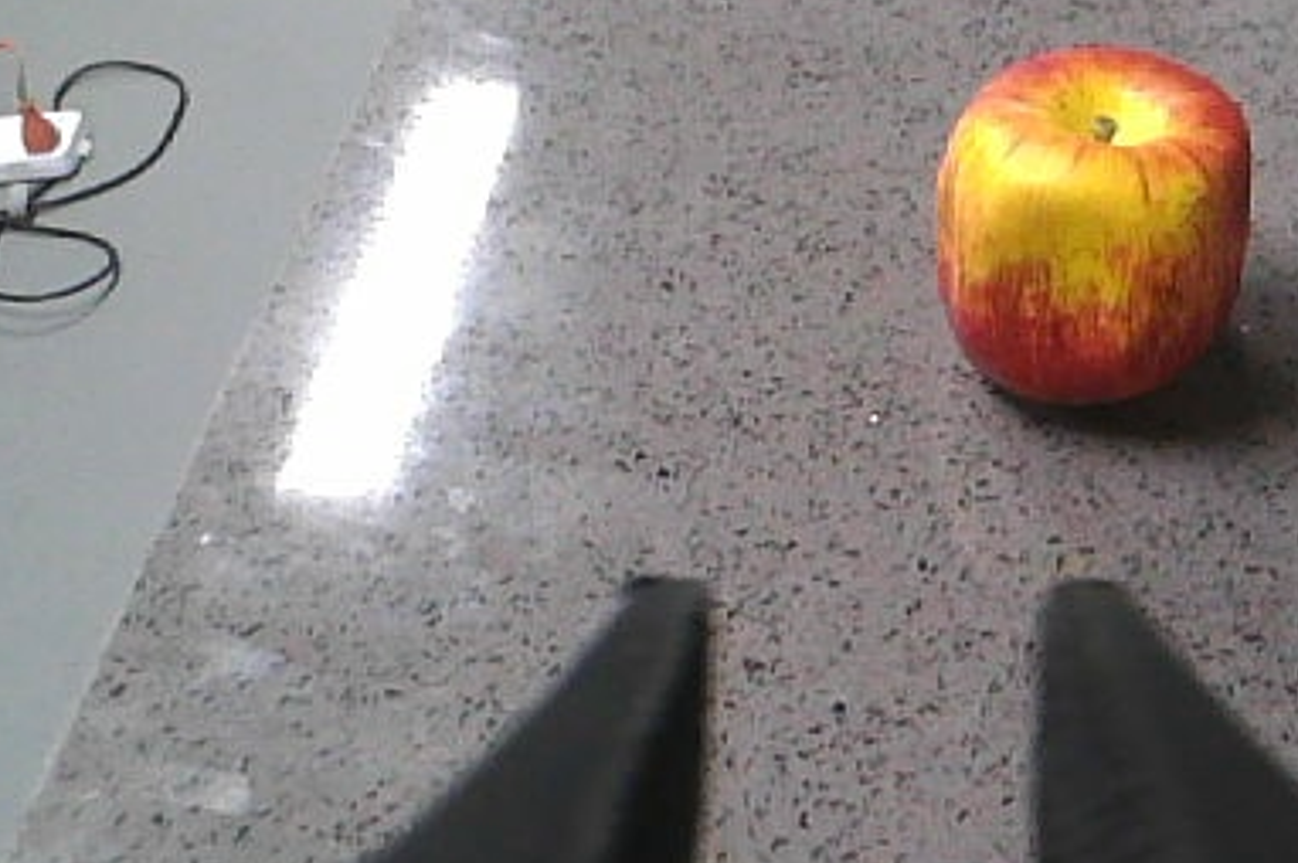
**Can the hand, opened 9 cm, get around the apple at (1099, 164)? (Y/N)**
Y

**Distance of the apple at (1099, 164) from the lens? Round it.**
33 cm, roughly.

